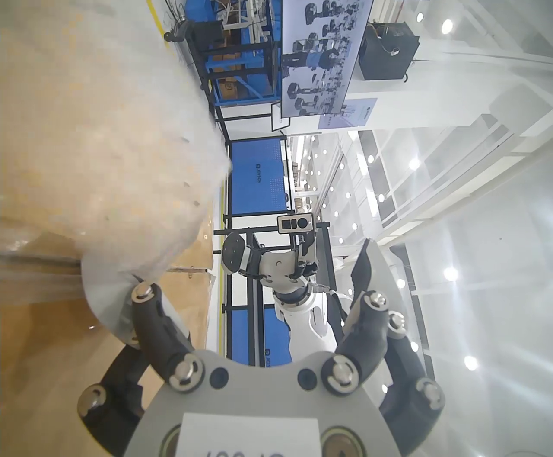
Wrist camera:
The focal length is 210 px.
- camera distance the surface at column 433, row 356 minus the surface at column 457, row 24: 2.9 feet.
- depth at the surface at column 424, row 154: 13.6 feet.
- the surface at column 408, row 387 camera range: 0.2 feet.
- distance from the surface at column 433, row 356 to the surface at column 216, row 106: 19.4 feet.
